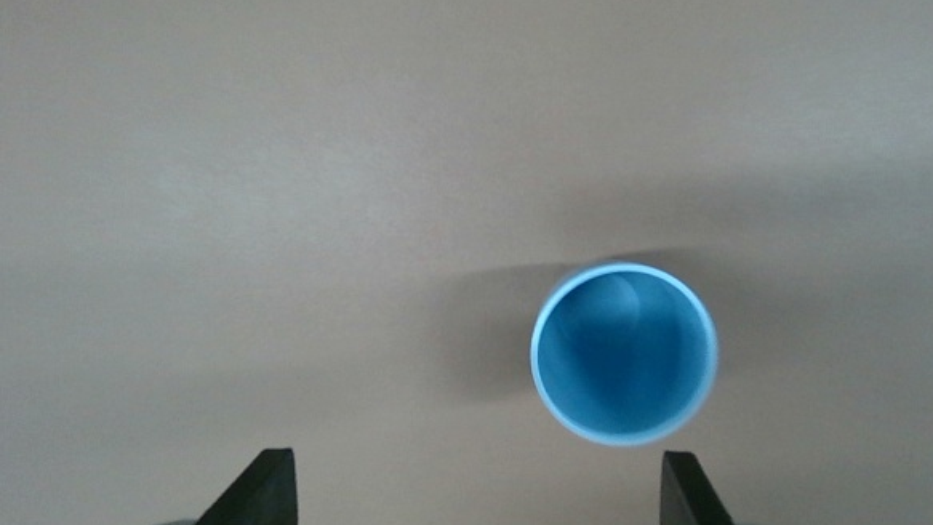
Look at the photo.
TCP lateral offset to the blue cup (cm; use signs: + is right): 7.2
